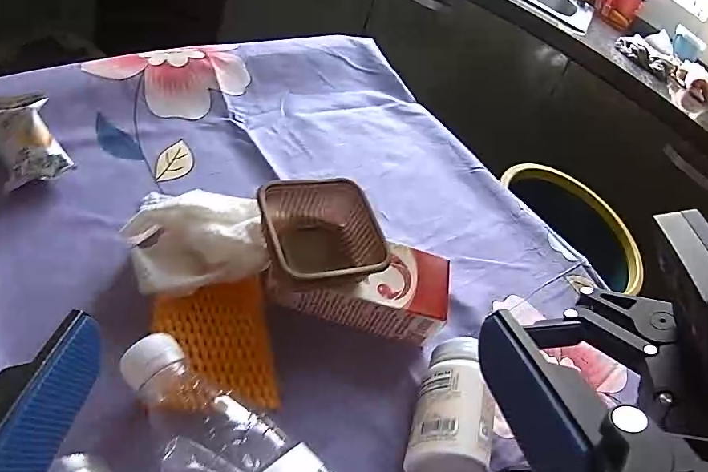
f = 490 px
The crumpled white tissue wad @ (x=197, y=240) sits 285 mm from the camera.
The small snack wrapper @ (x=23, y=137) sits 315 mm from the camera.
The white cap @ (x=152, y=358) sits 219 mm from the camera.
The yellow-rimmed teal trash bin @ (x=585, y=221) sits 607 mm from the camera.
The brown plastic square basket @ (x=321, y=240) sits 309 mm from the camera.
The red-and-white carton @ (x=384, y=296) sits 288 mm from the camera.
